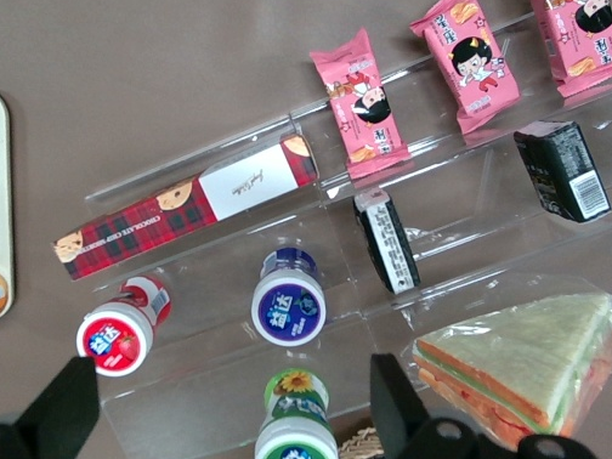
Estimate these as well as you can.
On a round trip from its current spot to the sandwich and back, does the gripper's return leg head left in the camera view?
yes
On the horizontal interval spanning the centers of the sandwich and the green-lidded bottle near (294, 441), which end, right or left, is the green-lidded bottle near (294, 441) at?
left
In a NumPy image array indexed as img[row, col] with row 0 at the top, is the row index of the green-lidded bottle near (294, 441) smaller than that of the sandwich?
no
